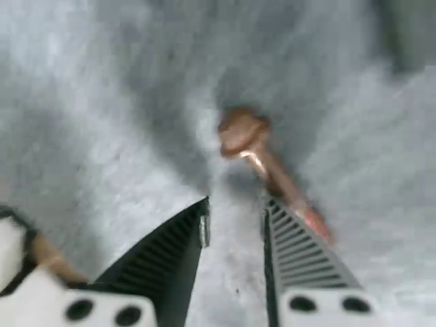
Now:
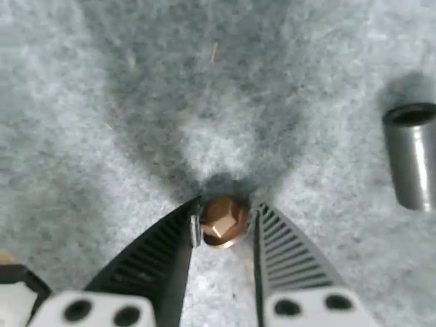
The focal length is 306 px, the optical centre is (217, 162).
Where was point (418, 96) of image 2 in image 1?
out of view
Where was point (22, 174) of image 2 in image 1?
out of view
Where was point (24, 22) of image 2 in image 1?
out of view
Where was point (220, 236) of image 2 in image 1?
moved
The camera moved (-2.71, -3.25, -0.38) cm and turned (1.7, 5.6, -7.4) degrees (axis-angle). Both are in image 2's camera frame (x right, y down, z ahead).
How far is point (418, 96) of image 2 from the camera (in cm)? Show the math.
Match in image 1: out of view, so can't triangulate
Estimated depth ≈ 10.1 cm
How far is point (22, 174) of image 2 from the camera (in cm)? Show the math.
Match in image 1: out of view, so can't triangulate
Estimated depth ≈ 11.0 cm
